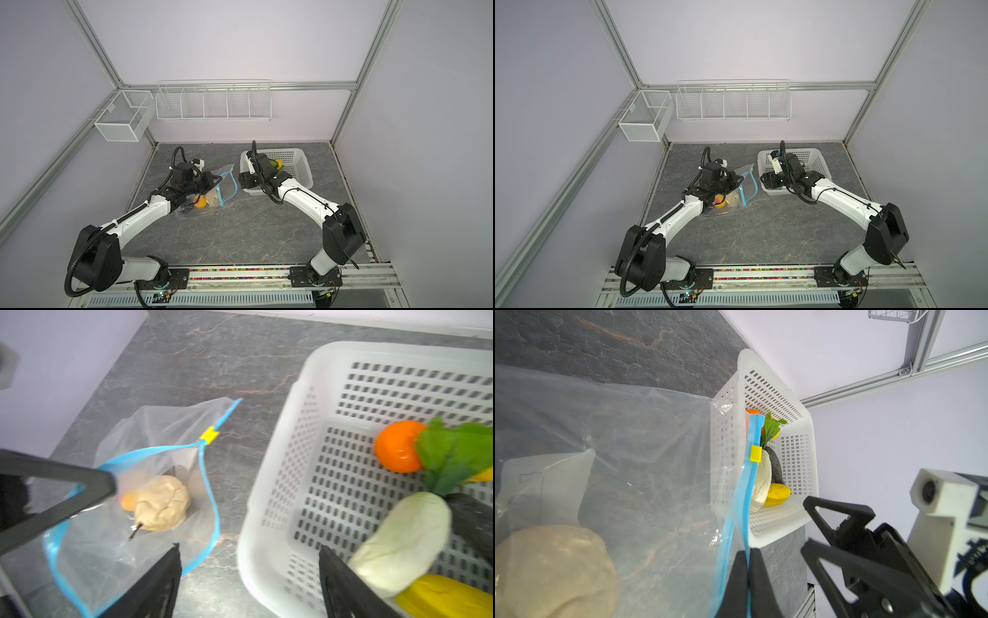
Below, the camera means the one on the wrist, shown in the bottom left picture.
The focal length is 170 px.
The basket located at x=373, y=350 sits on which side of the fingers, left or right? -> right
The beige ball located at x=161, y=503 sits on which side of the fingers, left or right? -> left
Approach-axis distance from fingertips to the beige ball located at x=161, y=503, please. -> ~13.1 cm
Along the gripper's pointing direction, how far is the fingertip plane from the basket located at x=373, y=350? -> ~15.3 cm
